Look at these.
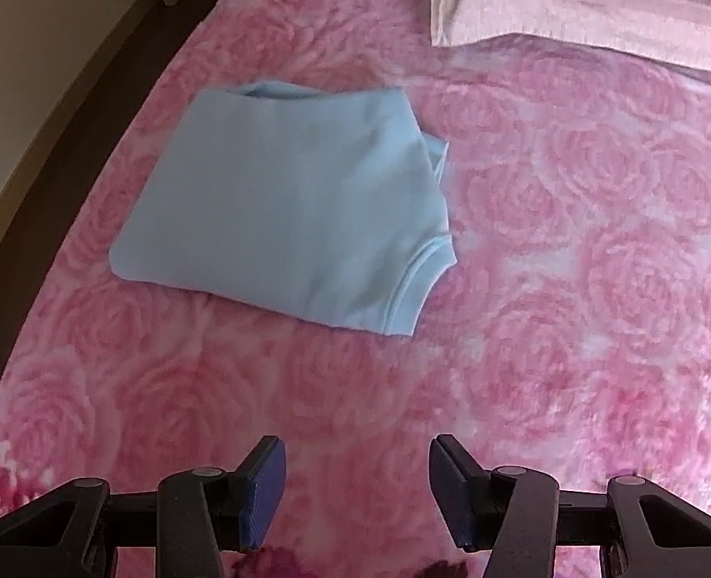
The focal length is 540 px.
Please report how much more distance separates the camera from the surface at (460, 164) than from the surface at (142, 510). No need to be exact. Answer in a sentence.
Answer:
My estimate is 42 centimeters.
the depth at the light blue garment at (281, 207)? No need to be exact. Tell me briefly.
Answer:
Somewhere near 45 centimeters.
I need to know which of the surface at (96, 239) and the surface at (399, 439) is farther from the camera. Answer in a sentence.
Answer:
The surface at (96, 239) is more distant.
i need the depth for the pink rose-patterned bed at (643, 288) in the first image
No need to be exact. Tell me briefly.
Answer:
Somewhere near 43 centimeters.
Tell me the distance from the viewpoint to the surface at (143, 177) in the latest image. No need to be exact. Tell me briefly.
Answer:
Maybe 52 centimeters.
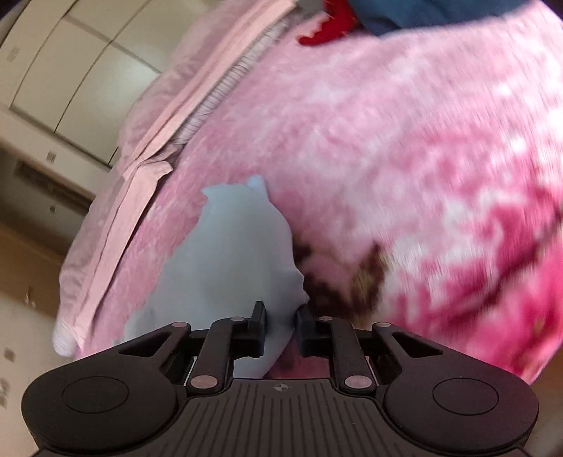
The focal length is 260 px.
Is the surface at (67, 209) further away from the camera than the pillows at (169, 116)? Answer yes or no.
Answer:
Yes
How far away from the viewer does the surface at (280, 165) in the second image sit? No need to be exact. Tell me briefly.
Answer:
Somewhere near 30 centimeters.
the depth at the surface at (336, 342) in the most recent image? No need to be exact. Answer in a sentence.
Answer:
The depth is 8 centimeters.
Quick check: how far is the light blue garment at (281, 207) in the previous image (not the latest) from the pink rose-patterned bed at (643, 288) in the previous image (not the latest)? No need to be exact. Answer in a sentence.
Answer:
That's roughly 32 centimeters.
